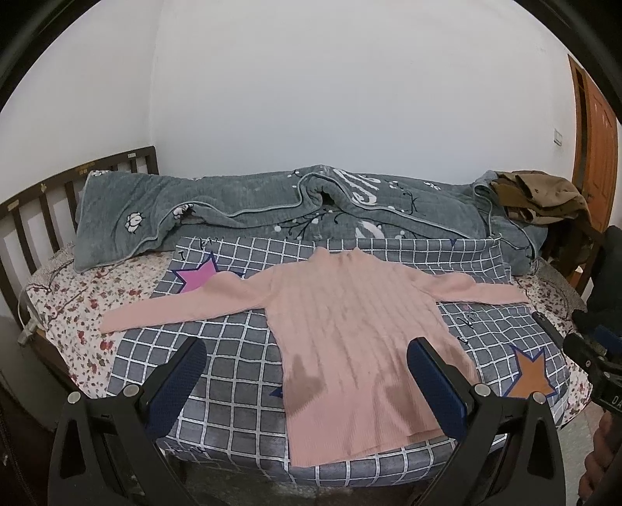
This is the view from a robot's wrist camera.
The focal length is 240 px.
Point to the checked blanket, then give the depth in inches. (218, 350), 14.5 in
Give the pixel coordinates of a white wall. (350, 97)
